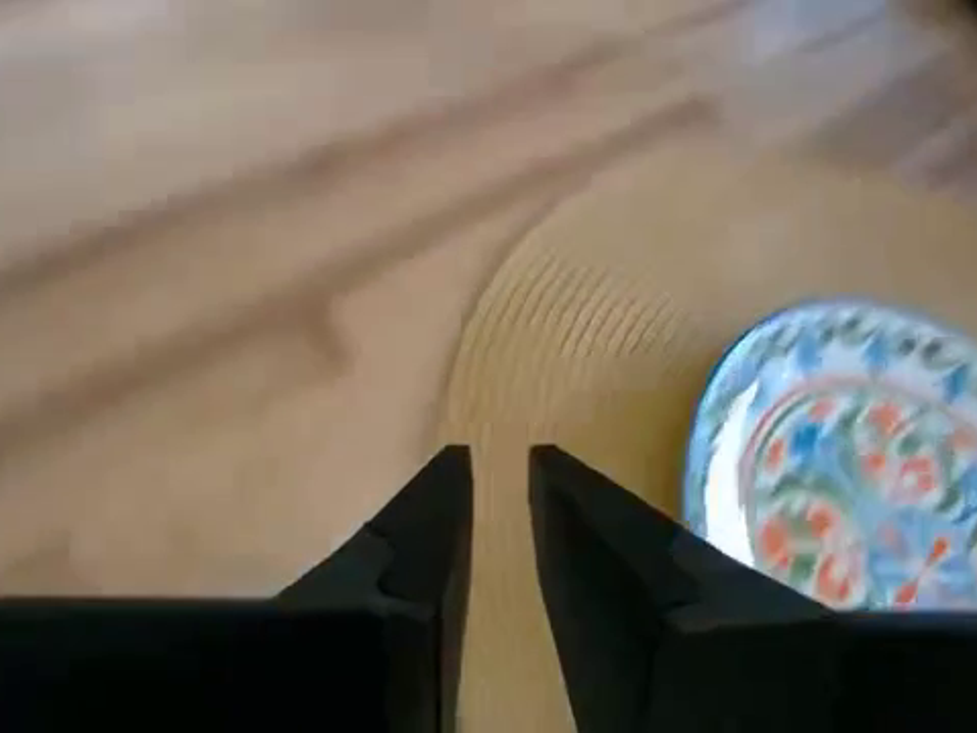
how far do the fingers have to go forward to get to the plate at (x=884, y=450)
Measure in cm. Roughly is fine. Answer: 15
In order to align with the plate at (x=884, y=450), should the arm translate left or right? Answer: right
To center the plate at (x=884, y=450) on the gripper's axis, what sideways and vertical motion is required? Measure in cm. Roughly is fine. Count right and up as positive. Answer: (17, -7)
